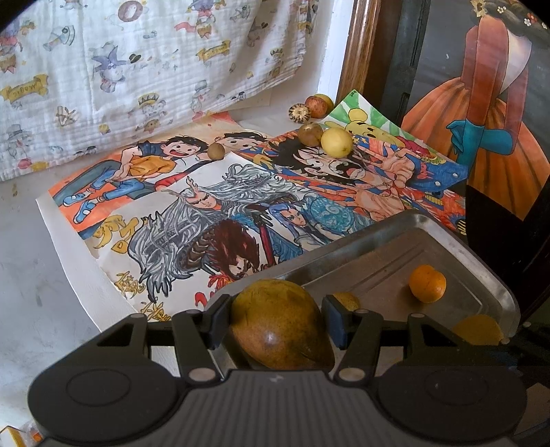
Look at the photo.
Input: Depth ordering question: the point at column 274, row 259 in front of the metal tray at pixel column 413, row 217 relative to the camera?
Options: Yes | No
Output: Yes
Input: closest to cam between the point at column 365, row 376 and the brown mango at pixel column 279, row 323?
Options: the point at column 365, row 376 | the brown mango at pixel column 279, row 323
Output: the point at column 365, row 376
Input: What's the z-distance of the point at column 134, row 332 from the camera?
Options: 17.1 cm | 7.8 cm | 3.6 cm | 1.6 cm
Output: 7.8 cm
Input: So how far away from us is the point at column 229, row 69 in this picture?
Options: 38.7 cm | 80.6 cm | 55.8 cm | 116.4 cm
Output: 38.7 cm
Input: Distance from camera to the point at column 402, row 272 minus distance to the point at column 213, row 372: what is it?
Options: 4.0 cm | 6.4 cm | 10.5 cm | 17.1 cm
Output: 17.1 cm
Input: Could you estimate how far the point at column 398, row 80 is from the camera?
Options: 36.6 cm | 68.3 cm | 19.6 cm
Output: 68.3 cm
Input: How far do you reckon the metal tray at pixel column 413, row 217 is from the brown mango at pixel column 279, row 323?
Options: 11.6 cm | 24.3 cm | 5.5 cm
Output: 24.3 cm
